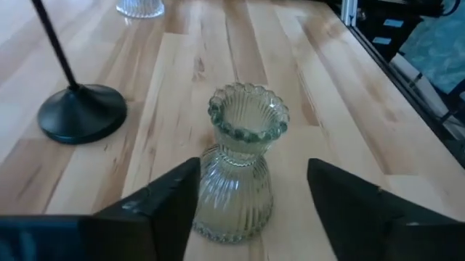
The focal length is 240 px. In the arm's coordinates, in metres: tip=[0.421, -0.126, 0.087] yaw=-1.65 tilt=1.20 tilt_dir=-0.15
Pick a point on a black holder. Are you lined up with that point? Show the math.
Black holder: at (83, 112)
Spot straight below the gripper: (234, 232)
Error right in the image ~ -0.128 m
Error up in the image ~ 0.086 m
Image right, in the arm's axes = (cos(yaw), sin(yaw)) = (cos(-1.65), sin(-1.65)) = (-0.079, -0.997)
Image up, in the arm's axes = (-sin(yaw), cos(yaw)) = (0.997, -0.079)
Move = error right * image right + error up * image up = -0.128 * (-0.079, -0.997) + 0.086 * (0.997, -0.079) = (0.096, 0.121) m
Target = tip + move = (0.421, -0.126) + (0.096, 0.121) = (0.517, -0.005) m
Length of the move = sqrt(0.096**2 + 0.121**2) = 0.154 m
Lined up (within 0.02 m)? 0.154 >= 0.02, so no
